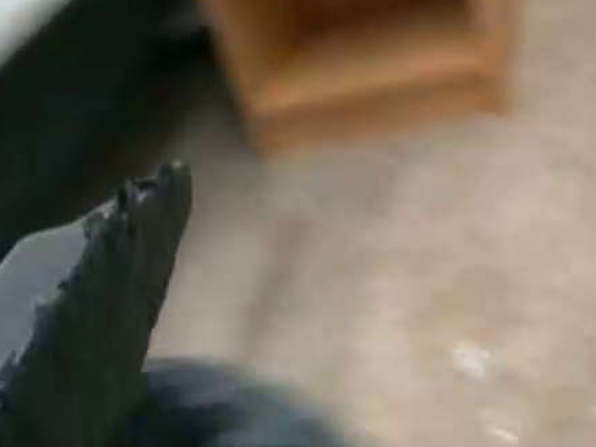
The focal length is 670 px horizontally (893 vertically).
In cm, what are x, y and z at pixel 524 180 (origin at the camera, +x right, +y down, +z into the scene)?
(28.6, -4.0, 79.9)

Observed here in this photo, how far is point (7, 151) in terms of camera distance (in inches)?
31.57

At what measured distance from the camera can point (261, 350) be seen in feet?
2.67

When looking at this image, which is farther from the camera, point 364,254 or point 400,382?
point 364,254

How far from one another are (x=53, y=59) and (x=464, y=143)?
0.53 m

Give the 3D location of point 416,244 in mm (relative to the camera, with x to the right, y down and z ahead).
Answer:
(149, 20, 810)

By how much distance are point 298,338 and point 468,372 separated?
0.22 m

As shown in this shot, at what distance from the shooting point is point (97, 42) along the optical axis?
3.107 ft

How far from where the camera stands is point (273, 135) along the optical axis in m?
1.08

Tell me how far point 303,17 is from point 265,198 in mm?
301

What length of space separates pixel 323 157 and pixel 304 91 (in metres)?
0.08

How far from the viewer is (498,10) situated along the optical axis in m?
0.94

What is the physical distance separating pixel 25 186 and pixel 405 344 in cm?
46.5

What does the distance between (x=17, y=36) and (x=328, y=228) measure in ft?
1.31

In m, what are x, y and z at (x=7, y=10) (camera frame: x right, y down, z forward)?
(-0.290, -0.165, 0.728)

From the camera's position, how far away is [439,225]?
812 mm

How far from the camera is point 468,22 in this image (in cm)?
96.7

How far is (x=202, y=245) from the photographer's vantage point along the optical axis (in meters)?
1.01

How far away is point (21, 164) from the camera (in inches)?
32.30
